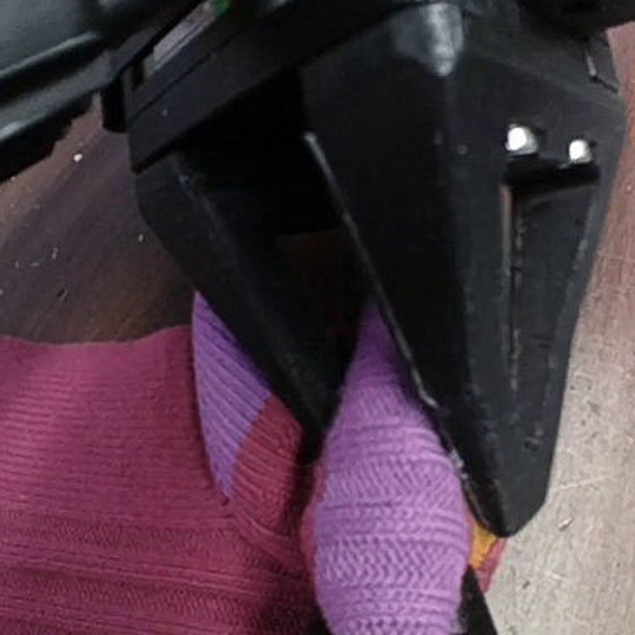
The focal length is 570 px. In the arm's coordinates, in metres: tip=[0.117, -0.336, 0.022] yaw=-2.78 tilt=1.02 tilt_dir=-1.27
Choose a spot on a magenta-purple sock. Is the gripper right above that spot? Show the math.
Magenta-purple sock: at (388, 524)
Spot straight below the gripper: (399, 591)
Error right in the picture ≈ -0.004 m
Error up in the picture ≈ 0.007 m
Picture right, in the arm's axes = (cos(yaw), sin(yaw)) = (cos(-2.78), sin(-2.78)) = (-0.935, -0.354)
Picture up, in the arm's axes = (-sin(yaw), cos(yaw)) = (0.354, -0.935)
Move = error right × picture right + error up × picture up = -0.004 × (-0.935, -0.354) + 0.007 × (0.354, -0.935) = (0.006, -0.005) m
Goal = tip + move = (0.117, -0.336) + (0.006, -0.005) = (0.123, -0.341) m
Distance to move = √(0.006² + (-0.005)²) = 0.008 m
Lined up (within 0.02 m)? 0.008 < 0.02, so yes
